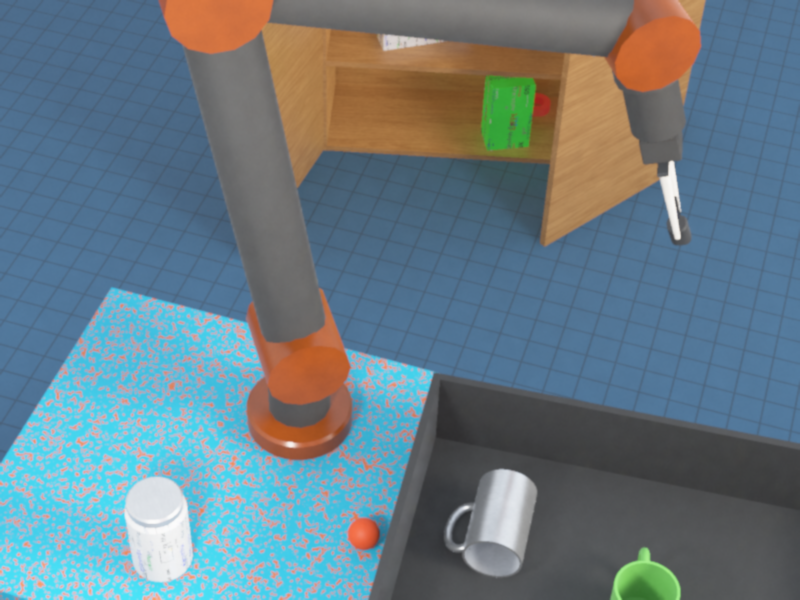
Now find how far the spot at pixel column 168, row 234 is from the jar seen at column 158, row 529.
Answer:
about 1.45 m
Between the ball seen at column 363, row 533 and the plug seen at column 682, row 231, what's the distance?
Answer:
about 0.56 m
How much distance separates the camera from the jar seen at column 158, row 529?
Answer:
about 1.81 m
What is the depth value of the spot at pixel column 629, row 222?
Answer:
about 3.25 m
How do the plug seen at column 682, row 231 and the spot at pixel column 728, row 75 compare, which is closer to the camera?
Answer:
the plug seen at column 682, row 231
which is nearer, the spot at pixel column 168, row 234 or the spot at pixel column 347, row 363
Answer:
the spot at pixel column 347, row 363
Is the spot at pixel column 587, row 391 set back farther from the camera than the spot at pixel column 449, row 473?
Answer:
yes
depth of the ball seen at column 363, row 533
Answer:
about 1.90 m
